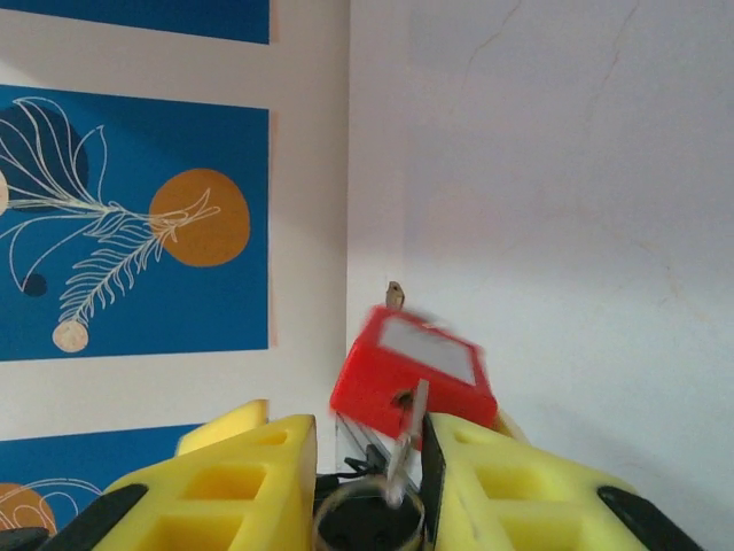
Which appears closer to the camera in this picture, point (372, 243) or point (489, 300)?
point (489, 300)

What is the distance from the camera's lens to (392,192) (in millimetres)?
546

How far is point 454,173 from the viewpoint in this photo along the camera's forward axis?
39.6 cm

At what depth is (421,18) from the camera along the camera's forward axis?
0.465m

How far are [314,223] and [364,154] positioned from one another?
17.1 cm

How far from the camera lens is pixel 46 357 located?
0.686 m

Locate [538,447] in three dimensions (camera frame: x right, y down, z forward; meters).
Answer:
(0.111, 0.110, 0.286)

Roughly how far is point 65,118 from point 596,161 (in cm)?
74.2

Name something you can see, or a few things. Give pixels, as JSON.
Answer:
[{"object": "key", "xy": [411, 431]}, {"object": "padlock", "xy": [413, 385]}]

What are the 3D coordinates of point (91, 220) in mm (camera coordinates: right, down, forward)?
(-423, -84, 691)

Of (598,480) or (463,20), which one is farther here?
(463,20)

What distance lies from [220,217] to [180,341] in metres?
0.214

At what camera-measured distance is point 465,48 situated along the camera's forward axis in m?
0.378

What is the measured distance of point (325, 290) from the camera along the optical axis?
799mm

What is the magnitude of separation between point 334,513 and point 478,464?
125mm

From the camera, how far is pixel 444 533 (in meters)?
0.070

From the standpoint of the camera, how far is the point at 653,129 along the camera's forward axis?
8.18 inches

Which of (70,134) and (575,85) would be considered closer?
(575,85)
